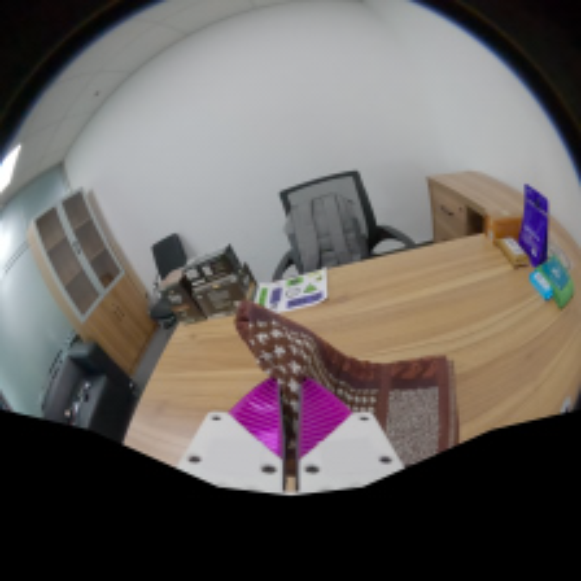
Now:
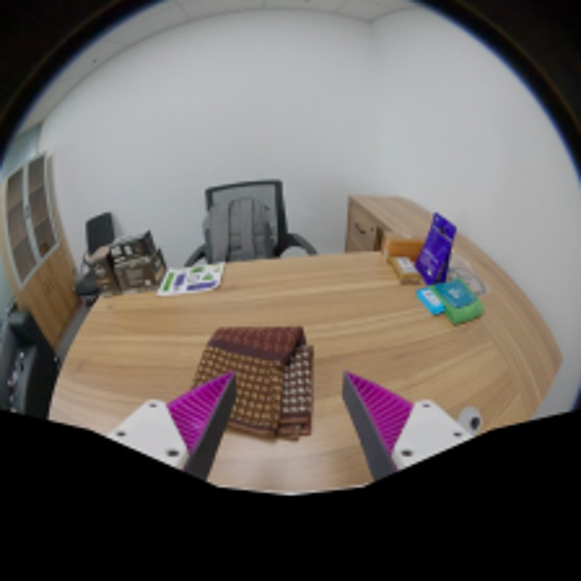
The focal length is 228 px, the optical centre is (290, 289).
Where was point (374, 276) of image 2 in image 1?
[489, 263]
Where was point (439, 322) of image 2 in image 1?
[551, 309]
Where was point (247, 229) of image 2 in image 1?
[336, 228]
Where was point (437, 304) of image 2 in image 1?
[547, 288]
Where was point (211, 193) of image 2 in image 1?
[286, 195]
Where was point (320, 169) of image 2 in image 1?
[389, 154]
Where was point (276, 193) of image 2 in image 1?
[356, 184]
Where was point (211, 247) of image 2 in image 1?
[299, 253]
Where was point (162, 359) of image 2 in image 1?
hidden
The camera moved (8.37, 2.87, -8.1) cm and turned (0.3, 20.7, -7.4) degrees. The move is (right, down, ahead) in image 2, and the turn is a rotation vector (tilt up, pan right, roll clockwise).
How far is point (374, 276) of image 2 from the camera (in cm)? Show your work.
Same point in image 1: (489, 263)
Lens distortion: too large to triangulate
Depth by eye ≈ 61.2 cm
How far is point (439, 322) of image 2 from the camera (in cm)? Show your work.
Same point in image 1: (551, 309)
Lens distortion: too large to triangulate
Depth by eye ≈ 45.2 cm
